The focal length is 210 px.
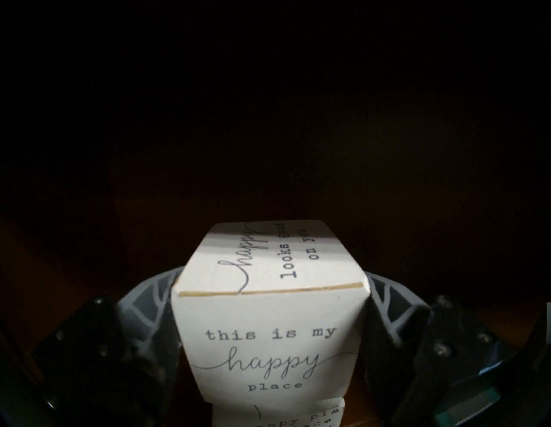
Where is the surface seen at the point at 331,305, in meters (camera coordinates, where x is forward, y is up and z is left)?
(0.075, -0.034, -0.021)

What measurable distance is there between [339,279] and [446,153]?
11.15 inches

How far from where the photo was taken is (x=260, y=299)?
0.07 m

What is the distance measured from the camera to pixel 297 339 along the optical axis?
0.08 metres

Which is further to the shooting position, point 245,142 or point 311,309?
point 245,142

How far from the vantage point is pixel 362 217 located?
0.948ft

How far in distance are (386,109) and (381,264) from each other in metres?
0.22

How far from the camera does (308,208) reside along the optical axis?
301 millimetres

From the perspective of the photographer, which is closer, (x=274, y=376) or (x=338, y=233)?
(x=274, y=376)

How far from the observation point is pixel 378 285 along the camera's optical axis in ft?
0.27

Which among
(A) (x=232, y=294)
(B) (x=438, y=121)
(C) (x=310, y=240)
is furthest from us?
(B) (x=438, y=121)

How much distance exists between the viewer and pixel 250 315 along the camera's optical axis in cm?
7.4

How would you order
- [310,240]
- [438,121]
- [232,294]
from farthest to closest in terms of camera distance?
[438,121], [310,240], [232,294]

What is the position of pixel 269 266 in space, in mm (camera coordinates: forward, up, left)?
(86, -22, 2)

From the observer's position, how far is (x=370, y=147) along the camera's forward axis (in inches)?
10.40

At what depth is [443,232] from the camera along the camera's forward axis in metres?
0.27

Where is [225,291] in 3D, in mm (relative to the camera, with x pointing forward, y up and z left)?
(72, -28, 17)

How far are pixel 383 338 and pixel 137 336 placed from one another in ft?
0.26

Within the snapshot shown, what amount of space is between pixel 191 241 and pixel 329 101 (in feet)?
1.00

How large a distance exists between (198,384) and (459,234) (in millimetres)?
355

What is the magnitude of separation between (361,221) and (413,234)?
0.08 m

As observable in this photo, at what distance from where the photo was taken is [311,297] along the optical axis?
0.07 m

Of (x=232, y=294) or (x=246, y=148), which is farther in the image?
(x=246, y=148)
